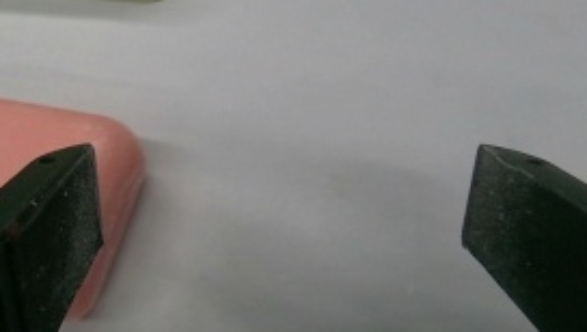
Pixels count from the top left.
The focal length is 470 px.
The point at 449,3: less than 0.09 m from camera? no
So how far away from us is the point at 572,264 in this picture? 0.076 m
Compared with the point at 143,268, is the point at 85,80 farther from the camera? yes
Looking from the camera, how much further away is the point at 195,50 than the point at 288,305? 0.043 m
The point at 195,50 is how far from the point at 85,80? 0.042 m
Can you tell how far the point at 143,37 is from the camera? 0.173 m
